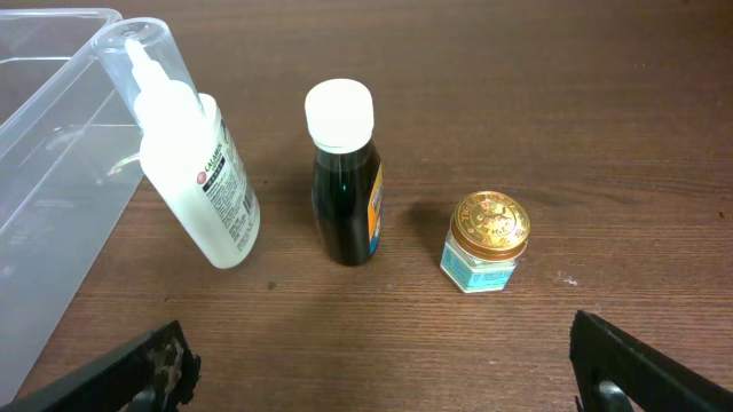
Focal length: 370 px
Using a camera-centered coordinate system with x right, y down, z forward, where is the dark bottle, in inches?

(-0.4, -1.6, 6.4)

